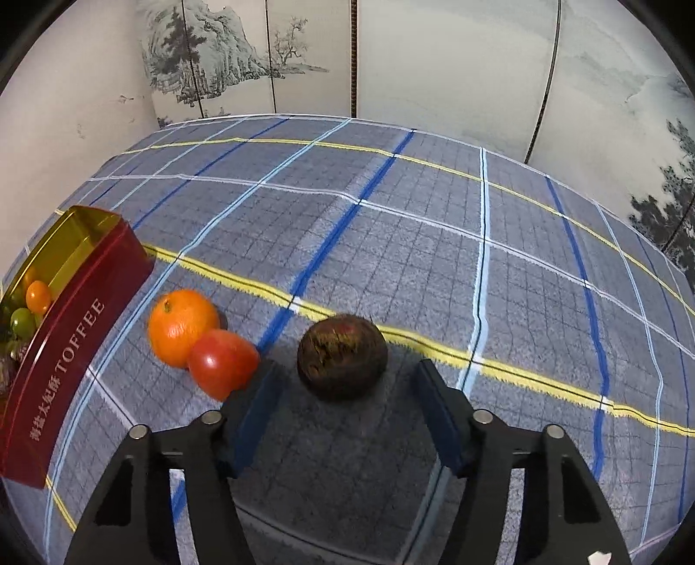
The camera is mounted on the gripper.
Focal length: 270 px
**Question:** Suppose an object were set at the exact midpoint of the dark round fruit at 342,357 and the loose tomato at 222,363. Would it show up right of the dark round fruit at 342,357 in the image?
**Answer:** No

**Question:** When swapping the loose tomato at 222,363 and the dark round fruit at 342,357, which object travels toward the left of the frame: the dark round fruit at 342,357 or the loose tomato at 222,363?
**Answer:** The dark round fruit

